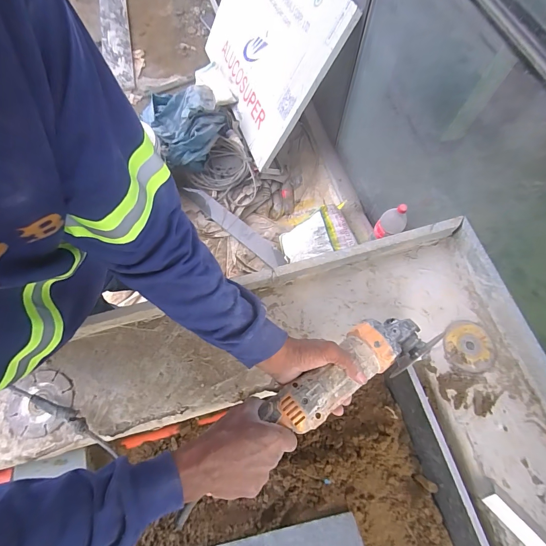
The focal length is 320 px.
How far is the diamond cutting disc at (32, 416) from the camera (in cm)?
53.1
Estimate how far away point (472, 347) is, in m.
0.554
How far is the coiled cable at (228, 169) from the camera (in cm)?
163.0
